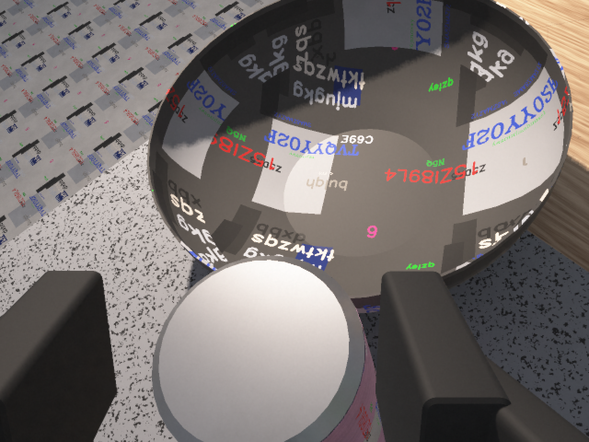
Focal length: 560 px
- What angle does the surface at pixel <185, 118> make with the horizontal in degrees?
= 72
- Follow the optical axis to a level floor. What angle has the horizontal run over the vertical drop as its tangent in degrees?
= 35
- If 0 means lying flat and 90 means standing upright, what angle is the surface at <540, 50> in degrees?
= 87
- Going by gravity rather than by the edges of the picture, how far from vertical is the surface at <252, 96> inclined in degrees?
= 46
